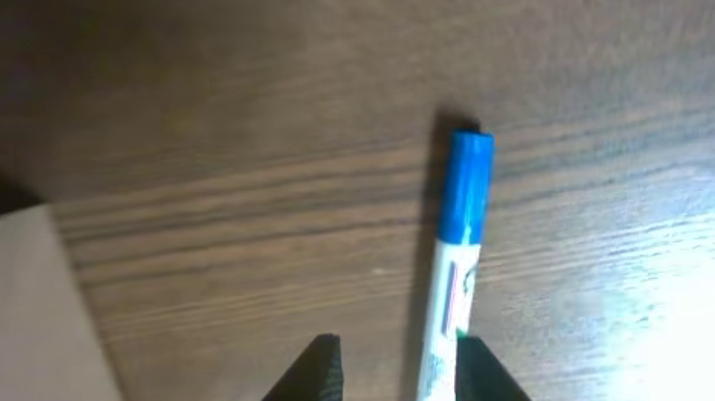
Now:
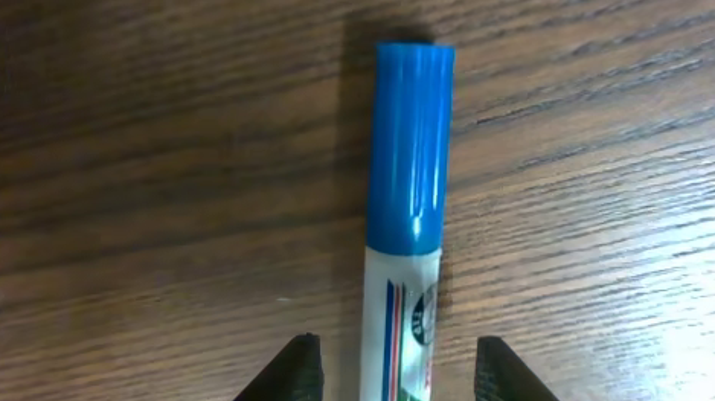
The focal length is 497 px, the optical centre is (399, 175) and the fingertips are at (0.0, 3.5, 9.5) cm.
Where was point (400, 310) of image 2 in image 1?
[458, 275]
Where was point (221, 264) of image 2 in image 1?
[344, 247]
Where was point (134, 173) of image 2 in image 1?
[300, 189]
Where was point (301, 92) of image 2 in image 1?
[403, 149]
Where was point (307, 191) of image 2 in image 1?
[403, 205]
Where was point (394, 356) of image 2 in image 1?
[452, 300]
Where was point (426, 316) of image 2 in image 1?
[469, 280]
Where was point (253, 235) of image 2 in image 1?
[366, 230]
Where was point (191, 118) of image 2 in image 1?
[337, 160]
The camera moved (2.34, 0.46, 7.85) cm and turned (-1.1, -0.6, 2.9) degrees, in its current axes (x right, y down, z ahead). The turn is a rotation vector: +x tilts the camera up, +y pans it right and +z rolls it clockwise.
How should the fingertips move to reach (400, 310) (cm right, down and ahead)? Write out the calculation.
In image 1: (458, 275)
Lens distortion: small
With the camera's turn undone = (458, 275) rotated by (1.1, 0.6, -2.9) degrees = (468, 262)
Shift in x = 468 − 400 = 68 px
Pixels from centre = 468 − 399 = 69 px
Depth = (focal length × move right − pixels from centre × move ahead) ÷ shift = (497 × 2.34 − 69 × 7.85) ÷ 68 = (1162.98 − 541.65) ÷ 68 = 621.33 ÷ 68 = 9.1 cm
Right of the camera = (x − centre x) × depth ÷ focal length = (400 − 399) × 9.1 ÷ 497 = 0.0 cm
Down from the camera = (y − centre y) × depth ÷ focal length = (310 − 175) × 9.1 ÷ 497 = 2.5 cm
From the fingertips = (right, down, depth) − fingertips = (0.0, 2.5, 9.1) − (0.0, 3.5, 9.5) = (0.0, -1.0, -0.4) cm
If I closed now, would that point be between the fingertips? maybe
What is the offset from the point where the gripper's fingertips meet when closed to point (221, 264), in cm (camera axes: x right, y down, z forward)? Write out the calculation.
In image 1: (344, 247)
Lens distortion: small
With the camera's turn undone = (344, 247) rotated by (1.1, 0.6, -2.9) degrees = (353, 240)
Shift in x = 353 − 221 = 132 px
Pixels from centre = 353 − 399 = -46 px
Depth = (focal length × move right − pixels from centre × move ahead) ÷ shift = (497 × 2.34 − (-46) × 7.85) ÷ 132 = (1162.98 − (-361.1)) ÷ 132 = 1524.08 ÷ 132 = 11.5 cm
Right of the camera = (x − centre x) × depth ÷ focal length = (221 − 399) × 11.5 ÷ 497 = -4.1 cm
Down from the camera = (y − centre y) × depth ÷ focal length = (264 − 175) × 11.5 ÷ 497 = 2.1 cm
From the fingertips = (right, down, depth) − fingertips = (-4.1, 2.1, 11.5) − (0.0, 3.5, 9.5) = (-4.1, -1.4, 2.0) cm
If I closed now, would that point be between the fingertips? no
